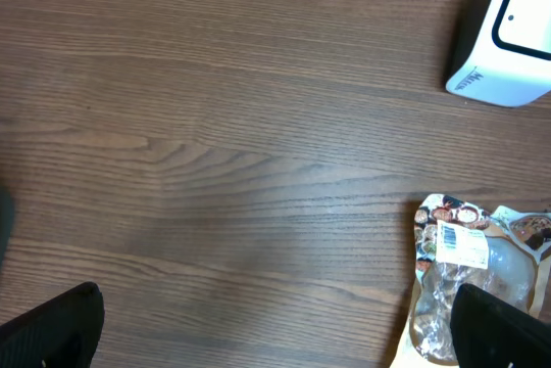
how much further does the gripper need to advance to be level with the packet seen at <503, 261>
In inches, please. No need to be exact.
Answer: ~8 in
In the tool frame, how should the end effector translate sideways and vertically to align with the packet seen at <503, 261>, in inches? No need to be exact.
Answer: Right: 9 in, down: 6 in
